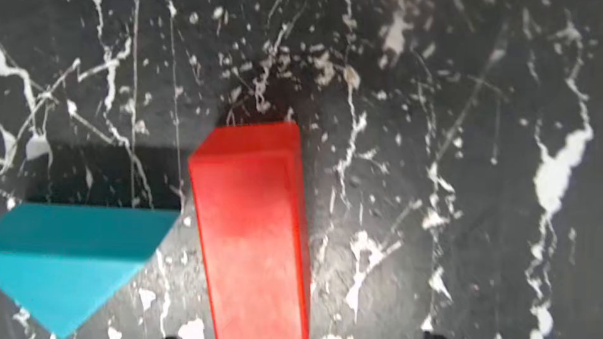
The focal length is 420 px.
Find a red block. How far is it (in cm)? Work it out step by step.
Location: (253, 237)
Edge pixels: (200, 240), (306, 233)
Apparent span = √((306 − 200)² + (240 − 233)²) = 106 px
Real span ≈ 3.0 cm
Distance from the camera = focal length × real span ÷ apparent span = 420 × 3.0 ÷ 106 = 11.9 cm
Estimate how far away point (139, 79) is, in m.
0.14
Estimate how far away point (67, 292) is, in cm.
12.2
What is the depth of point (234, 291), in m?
0.12
